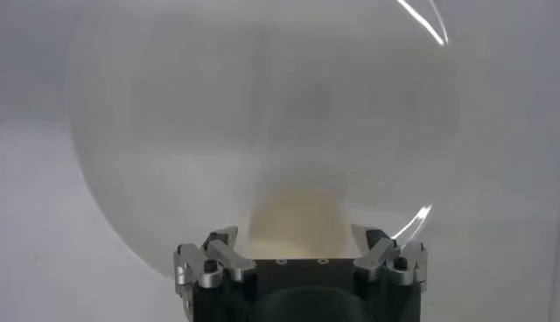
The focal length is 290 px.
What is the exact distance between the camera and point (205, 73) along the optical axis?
231mm

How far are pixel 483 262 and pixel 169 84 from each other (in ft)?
1.155

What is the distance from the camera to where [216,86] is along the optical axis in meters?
0.234

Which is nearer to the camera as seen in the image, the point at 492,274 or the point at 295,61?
the point at 295,61

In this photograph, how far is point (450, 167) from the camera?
27.3 cm

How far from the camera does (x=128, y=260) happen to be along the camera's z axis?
241 millimetres

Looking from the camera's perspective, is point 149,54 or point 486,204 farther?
point 486,204

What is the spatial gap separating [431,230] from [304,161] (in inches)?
5.77

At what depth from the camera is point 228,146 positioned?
241 millimetres

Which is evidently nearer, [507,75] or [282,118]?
[282,118]

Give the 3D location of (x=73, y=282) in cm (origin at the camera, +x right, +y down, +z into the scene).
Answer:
(-17.2, 9.6, 23.6)

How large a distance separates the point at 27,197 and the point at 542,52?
481 mm

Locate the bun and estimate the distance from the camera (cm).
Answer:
(293, 223), 25.8 cm

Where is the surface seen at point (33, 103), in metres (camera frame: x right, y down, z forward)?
(-0.191, -0.048, 0.219)

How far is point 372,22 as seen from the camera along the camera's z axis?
0.797 ft

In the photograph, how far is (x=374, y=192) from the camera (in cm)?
26.5

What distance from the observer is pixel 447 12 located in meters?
0.264

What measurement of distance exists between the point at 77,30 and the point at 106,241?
16.8cm
